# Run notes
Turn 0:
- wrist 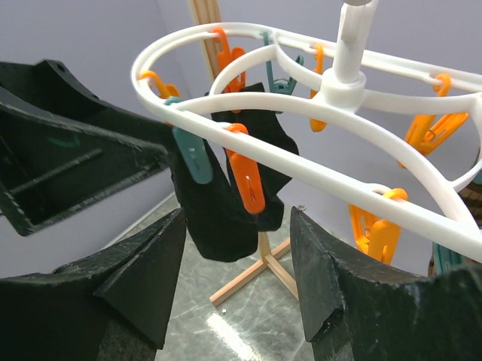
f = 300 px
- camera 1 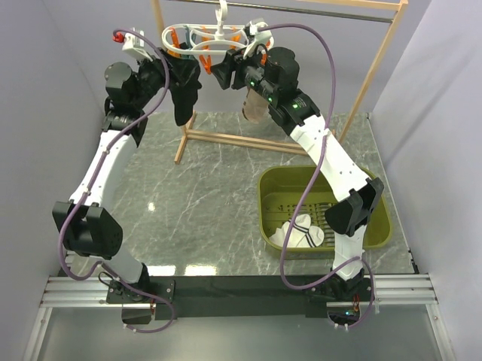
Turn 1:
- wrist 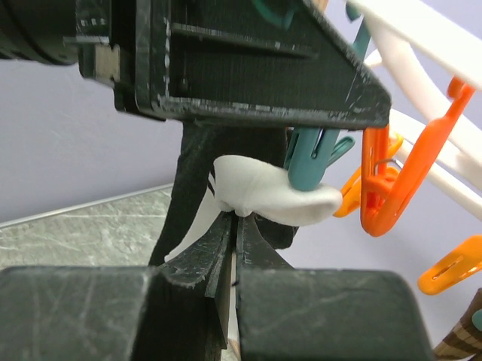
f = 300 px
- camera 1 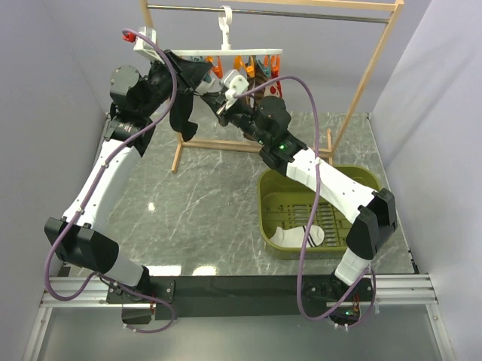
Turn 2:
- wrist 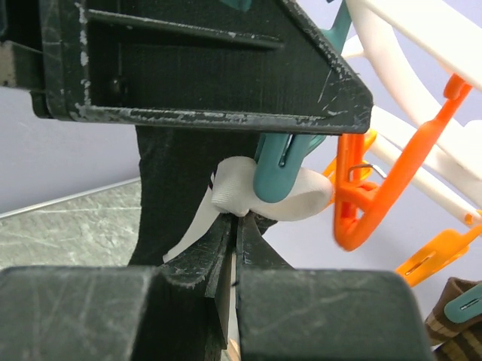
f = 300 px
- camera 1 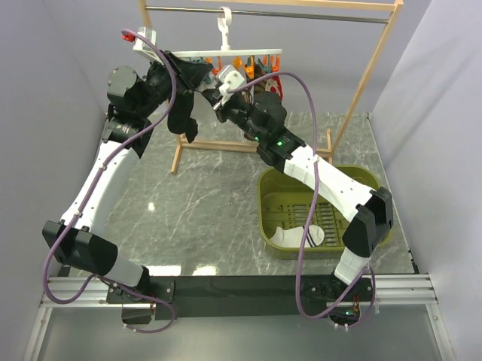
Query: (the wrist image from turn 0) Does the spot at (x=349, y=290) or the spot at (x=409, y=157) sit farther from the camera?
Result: the spot at (x=409, y=157)
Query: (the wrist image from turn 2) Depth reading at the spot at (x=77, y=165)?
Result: 652 mm
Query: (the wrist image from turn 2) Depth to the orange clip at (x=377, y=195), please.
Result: 104 mm
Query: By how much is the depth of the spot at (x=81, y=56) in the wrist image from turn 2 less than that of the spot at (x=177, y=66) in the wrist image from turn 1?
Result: 24 mm
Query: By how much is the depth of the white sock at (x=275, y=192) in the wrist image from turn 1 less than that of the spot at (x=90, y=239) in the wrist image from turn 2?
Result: 466 mm
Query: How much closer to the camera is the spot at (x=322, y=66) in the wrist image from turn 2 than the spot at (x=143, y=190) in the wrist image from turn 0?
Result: 684 mm
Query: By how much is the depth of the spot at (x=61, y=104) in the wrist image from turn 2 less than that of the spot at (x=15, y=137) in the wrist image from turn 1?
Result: 456 mm
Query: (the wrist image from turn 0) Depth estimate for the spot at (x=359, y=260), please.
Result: 83 mm
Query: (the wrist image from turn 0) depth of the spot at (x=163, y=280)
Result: 110 mm
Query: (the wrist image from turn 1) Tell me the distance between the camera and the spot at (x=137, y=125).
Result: 663 mm
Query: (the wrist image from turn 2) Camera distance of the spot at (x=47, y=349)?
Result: 29 mm
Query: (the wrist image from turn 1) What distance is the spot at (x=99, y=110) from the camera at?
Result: 589 mm
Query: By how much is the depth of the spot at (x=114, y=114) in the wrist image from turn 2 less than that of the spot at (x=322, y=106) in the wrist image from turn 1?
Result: 29 mm
